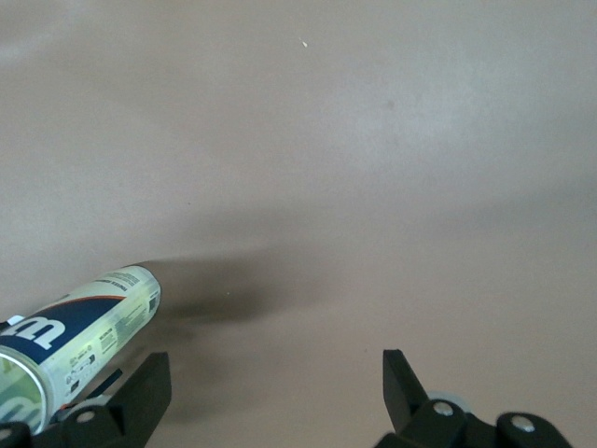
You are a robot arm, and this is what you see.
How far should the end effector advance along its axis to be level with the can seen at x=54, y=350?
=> Approximately 8.7 cm
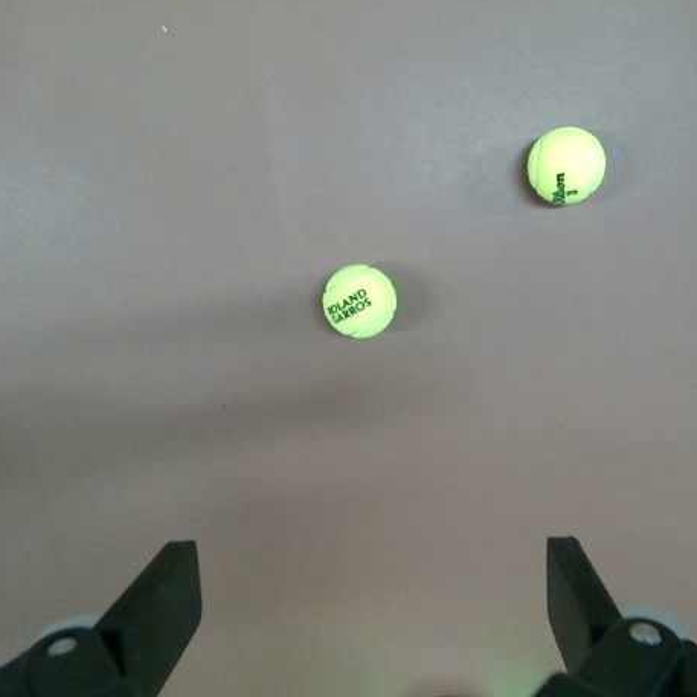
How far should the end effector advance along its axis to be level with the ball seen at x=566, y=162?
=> Approximately 36.3 cm
